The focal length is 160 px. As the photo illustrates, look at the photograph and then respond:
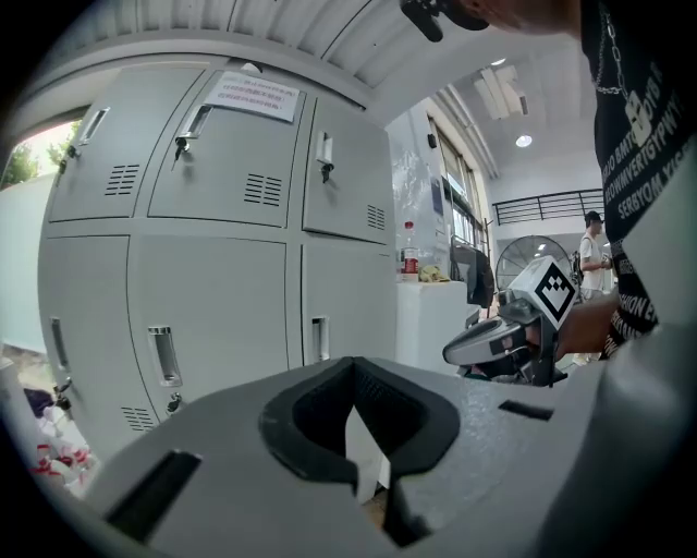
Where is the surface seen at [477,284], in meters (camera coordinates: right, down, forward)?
(1.437, 0.079, 1.589)

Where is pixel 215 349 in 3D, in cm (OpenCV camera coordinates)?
(-23.6, 12.5, 22.7)

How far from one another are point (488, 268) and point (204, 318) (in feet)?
7.275

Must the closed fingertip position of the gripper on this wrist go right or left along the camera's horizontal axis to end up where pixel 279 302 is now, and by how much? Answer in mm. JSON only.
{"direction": "left", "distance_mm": 144}

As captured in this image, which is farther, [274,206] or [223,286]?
[274,206]

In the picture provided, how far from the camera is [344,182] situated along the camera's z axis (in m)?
0.378

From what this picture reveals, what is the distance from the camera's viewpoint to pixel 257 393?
5.5cm

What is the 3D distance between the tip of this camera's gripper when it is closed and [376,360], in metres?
0.012

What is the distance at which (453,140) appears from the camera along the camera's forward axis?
2905 millimetres

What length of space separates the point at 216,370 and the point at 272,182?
0.373 meters

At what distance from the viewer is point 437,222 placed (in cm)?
153.4

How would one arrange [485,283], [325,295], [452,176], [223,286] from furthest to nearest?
[452,176], [485,283], [325,295], [223,286]

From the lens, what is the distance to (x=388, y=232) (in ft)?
1.561

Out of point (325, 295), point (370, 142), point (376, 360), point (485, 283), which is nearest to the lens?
point (376, 360)

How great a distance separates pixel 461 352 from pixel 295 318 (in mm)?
288

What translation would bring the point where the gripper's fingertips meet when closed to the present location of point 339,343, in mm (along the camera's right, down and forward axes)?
(-34, 102, 261)

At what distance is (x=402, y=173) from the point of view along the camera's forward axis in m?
0.650

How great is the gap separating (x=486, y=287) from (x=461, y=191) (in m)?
2.605

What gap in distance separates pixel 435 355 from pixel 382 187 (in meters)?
0.613

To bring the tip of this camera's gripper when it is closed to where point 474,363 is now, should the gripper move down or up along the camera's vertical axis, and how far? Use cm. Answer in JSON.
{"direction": "down", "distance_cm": 5.7}

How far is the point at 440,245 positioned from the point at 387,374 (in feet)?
5.824

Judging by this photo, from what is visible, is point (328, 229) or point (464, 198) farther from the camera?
point (464, 198)

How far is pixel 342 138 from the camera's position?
1.229 feet

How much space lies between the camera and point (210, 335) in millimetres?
225

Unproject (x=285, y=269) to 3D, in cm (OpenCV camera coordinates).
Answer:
(-12.5, -1.6, 30.8)

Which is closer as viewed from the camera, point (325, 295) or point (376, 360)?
point (376, 360)

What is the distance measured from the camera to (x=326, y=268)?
0.355 metres
